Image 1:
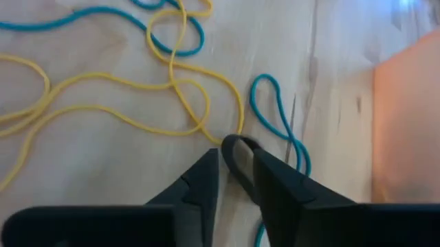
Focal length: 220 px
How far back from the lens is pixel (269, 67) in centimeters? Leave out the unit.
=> 18.4
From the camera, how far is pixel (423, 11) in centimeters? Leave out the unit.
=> 38.4
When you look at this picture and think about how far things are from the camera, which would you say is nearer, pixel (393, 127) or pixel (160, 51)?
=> pixel (160, 51)
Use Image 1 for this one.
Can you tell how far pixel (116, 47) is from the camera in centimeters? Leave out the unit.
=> 13.2
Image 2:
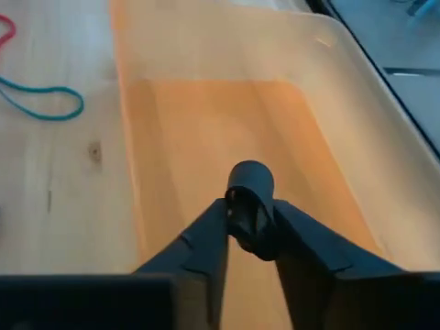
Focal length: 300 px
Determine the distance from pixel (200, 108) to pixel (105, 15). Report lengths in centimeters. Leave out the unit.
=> 13.5
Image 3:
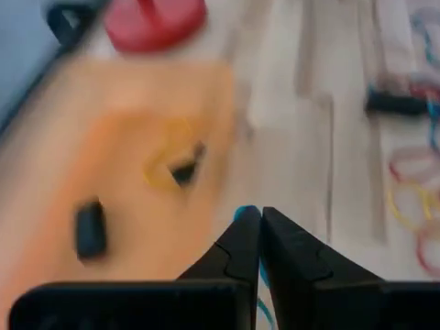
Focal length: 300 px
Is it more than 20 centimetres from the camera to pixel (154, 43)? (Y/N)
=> Y.
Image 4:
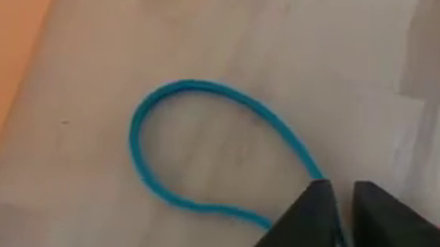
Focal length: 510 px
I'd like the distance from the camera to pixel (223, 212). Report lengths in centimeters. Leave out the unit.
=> 11.3
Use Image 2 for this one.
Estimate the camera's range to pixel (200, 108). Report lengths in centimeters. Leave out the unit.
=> 24.7
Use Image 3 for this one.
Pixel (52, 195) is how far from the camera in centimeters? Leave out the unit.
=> 30.7
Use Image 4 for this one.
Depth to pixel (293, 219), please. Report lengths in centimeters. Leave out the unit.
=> 8.4
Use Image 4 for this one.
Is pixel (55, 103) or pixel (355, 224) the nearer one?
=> pixel (355, 224)
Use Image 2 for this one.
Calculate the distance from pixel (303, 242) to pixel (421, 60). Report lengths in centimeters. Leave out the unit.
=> 279.4
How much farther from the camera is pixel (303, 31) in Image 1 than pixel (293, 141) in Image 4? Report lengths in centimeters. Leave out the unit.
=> 10.4
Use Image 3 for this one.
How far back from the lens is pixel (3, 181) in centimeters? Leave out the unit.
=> 32.5
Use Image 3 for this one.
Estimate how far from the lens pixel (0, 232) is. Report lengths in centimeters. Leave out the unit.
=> 28.2
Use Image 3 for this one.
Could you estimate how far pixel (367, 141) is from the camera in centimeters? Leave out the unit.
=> 27.6
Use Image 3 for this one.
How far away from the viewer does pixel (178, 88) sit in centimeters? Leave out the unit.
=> 31.6
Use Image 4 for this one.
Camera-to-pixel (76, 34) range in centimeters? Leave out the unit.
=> 12.5
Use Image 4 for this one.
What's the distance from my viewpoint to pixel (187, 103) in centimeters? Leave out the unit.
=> 11.9
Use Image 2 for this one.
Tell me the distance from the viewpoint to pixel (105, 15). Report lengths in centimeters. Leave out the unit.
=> 28.0
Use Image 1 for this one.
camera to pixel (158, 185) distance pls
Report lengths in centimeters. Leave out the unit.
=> 12.4
